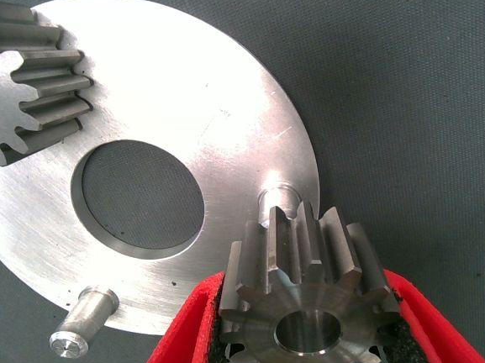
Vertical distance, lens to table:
12 cm
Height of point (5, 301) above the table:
0 cm
